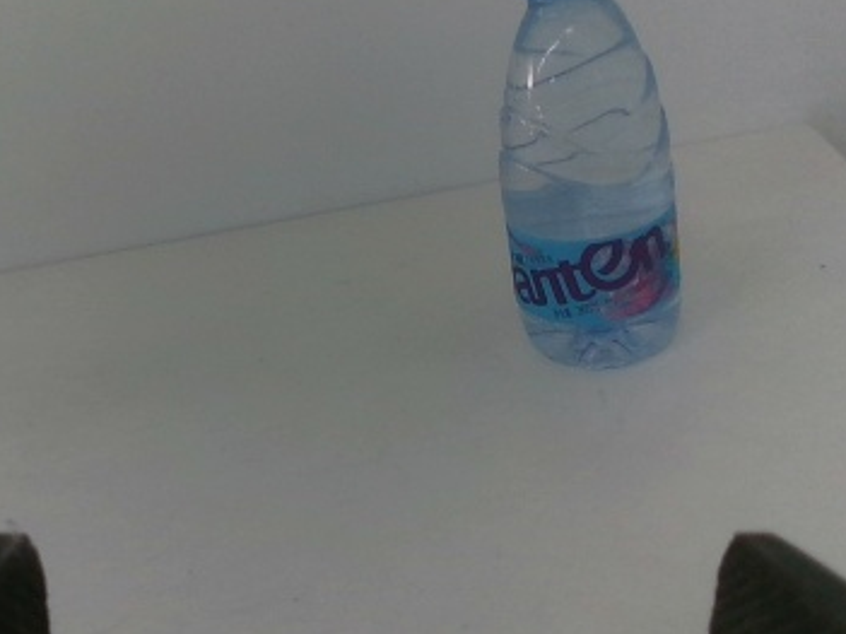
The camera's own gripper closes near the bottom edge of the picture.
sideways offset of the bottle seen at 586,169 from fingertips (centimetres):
8.8 to the right
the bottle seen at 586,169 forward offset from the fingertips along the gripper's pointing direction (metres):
0.290
